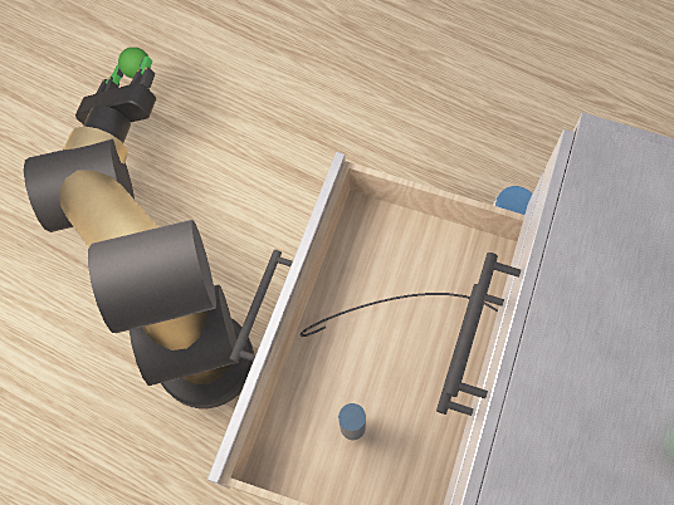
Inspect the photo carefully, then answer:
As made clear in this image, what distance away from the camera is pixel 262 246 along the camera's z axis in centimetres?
120.1

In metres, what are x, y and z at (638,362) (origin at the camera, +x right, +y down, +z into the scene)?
(0.255, 0.093, 0.638)

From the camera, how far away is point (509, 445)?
2.023ft

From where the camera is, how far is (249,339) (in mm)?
1121

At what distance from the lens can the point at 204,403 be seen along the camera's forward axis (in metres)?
1.08

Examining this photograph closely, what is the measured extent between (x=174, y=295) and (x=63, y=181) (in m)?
0.29

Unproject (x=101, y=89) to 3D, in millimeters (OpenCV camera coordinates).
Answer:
(-350, -242, 1169)

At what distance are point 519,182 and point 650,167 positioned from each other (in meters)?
0.53

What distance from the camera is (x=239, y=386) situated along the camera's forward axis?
109.1cm

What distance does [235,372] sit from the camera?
109.5cm

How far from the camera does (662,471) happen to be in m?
0.60

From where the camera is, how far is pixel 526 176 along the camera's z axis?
4.040 ft

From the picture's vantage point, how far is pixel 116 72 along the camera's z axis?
1175 millimetres

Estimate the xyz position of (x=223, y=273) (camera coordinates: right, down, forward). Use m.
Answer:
(-0.173, 0.032, 1.187)
